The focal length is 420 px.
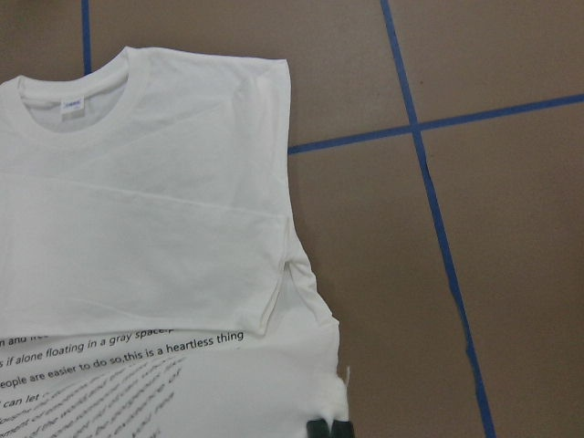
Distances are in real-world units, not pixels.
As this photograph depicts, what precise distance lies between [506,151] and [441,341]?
0.232 meters

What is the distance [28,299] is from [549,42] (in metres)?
0.691

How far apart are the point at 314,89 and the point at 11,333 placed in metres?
0.444

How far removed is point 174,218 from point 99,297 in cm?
11.8

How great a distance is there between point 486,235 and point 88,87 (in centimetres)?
52.3

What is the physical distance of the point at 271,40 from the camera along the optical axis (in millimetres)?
549

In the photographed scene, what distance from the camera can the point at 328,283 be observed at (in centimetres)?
46.7

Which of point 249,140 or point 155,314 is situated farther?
point 249,140

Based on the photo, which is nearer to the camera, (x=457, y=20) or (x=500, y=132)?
(x=500, y=132)

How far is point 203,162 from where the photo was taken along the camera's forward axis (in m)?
0.508

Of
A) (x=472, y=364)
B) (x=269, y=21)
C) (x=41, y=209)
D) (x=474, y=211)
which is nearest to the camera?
(x=472, y=364)

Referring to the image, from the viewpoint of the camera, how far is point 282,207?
0.484 m

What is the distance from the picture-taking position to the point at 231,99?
0.529 meters

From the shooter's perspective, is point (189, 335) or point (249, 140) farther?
point (249, 140)

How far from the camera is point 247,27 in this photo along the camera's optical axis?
1.824 feet

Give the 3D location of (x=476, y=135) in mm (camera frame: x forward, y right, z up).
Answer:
(498, 217, 97)

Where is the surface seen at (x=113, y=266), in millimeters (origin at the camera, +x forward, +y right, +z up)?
(483, -206, -57)

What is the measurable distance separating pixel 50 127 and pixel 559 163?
2.031ft

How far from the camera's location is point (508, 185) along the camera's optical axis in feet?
1.578

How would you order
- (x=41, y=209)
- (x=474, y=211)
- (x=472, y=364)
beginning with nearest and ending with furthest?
(x=472, y=364), (x=474, y=211), (x=41, y=209)

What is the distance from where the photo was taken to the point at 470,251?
0.465 m

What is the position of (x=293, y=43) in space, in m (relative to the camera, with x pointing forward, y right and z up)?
(0.546, 0.000, 0.225)

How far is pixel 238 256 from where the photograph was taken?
47.3 cm
